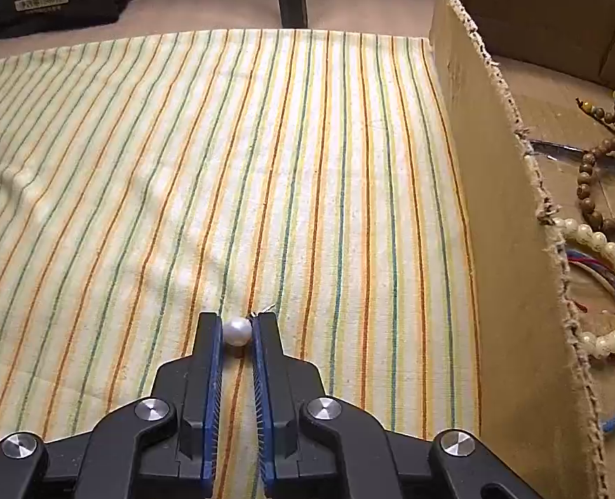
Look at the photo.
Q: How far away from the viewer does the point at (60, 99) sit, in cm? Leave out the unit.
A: 18.5
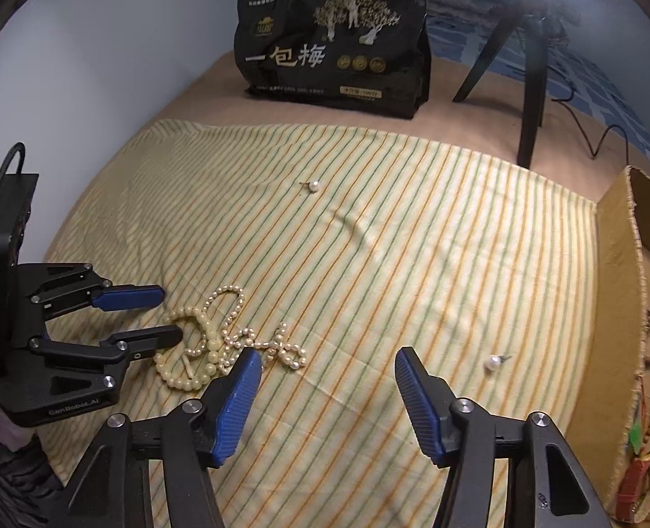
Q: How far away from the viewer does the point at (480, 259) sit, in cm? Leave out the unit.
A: 15.8
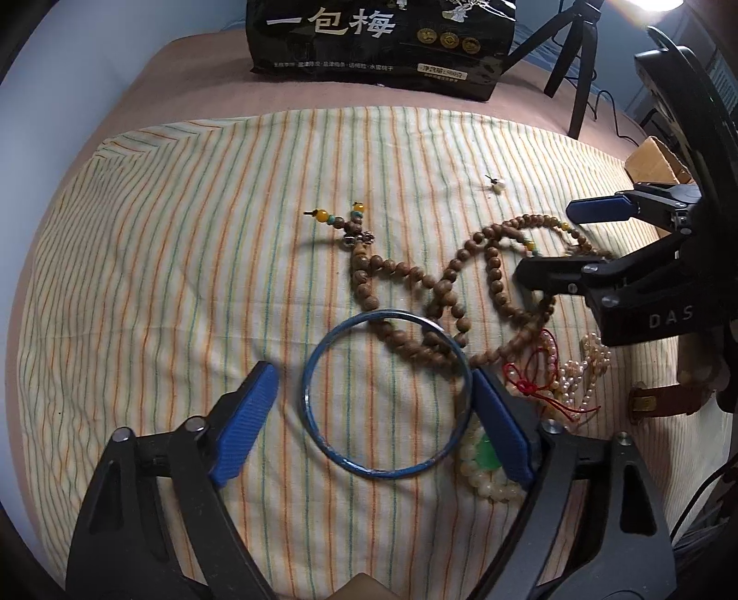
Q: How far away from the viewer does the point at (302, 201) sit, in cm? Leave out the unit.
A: 14.0
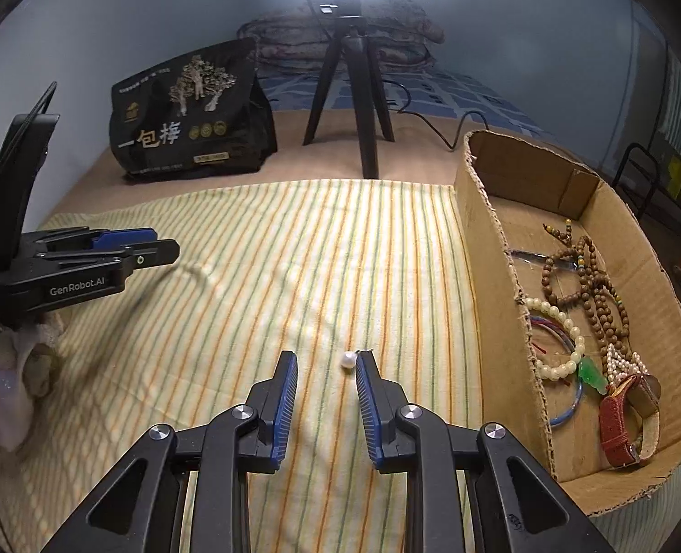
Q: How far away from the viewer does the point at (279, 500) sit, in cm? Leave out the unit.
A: 9.4
